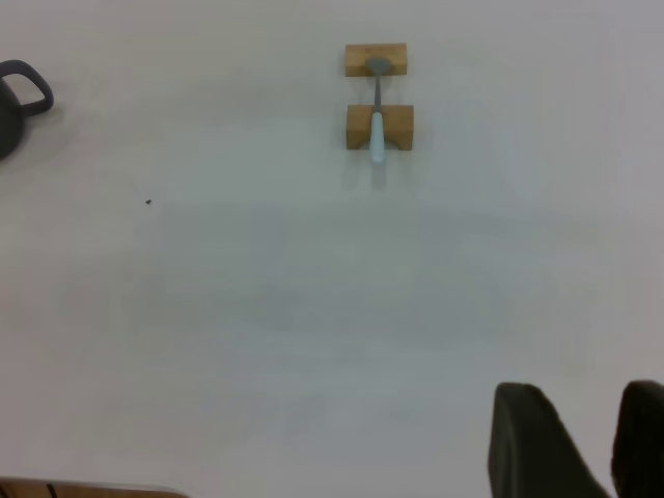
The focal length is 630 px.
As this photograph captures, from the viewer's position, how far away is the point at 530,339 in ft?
1.64

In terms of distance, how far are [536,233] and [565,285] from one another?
0.05 meters

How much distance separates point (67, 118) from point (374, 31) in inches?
12.87

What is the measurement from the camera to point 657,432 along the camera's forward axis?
4.49 inches

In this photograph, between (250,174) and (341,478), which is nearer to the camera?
(341,478)

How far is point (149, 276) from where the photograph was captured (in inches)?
21.30

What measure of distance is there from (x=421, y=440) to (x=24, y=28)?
0.60 meters

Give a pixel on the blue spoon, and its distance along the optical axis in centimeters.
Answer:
(376,125), 57.0 centimeters

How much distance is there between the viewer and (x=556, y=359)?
49.0 cm

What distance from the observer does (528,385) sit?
480 mm

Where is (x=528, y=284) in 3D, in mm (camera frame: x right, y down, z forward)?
(166, 25, 522)

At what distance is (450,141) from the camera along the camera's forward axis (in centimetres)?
59.9

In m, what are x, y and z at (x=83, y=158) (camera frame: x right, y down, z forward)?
(-0.232, -0.092, 0.607)

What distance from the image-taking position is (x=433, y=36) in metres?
0.67

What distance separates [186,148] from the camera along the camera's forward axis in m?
0.61

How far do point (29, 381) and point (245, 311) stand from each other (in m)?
0.17

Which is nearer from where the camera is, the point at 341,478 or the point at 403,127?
the point at 341,478
